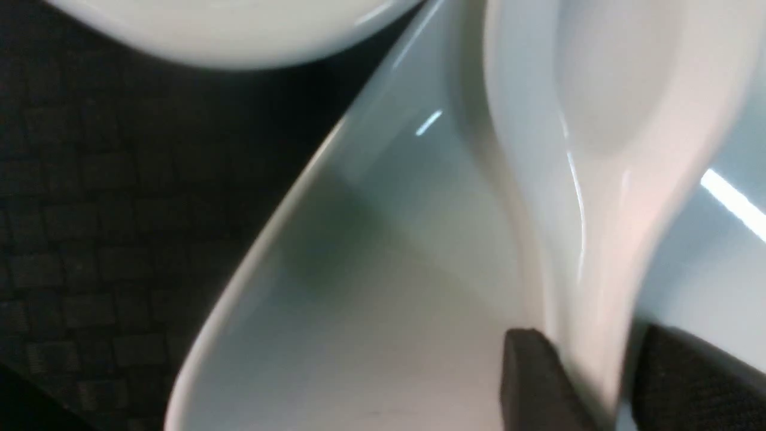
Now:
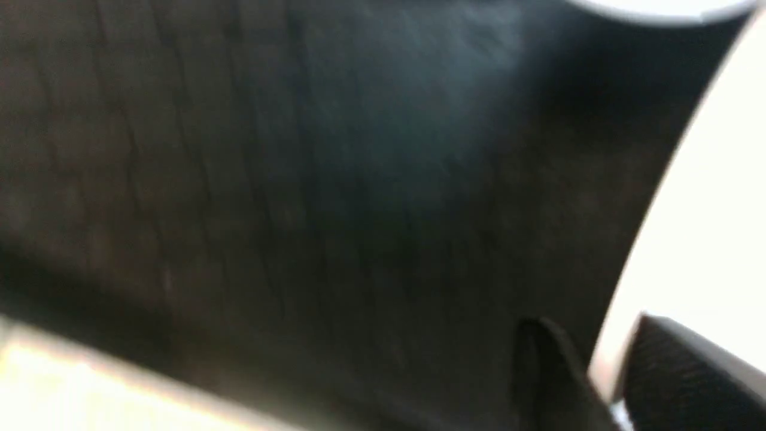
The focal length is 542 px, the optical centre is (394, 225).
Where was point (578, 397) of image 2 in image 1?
on the gripper
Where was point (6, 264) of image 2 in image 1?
out of view
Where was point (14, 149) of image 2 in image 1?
out of view
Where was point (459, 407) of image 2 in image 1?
out of view
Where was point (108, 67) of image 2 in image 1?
out of view
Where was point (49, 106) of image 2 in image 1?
out of view
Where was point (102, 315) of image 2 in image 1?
out of view
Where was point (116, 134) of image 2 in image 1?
out of view
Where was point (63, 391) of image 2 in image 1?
out of view
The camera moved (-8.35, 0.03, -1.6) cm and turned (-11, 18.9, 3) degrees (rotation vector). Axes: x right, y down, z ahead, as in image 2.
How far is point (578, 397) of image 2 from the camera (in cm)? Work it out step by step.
Same point in image 1: it moves with the camera, so can't triangulate
Depth by eye ~ 8.1 cm
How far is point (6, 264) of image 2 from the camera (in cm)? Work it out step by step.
Same point in image 1: out of view, so can't triangulate
Depth by eye ~ 10.5 cm
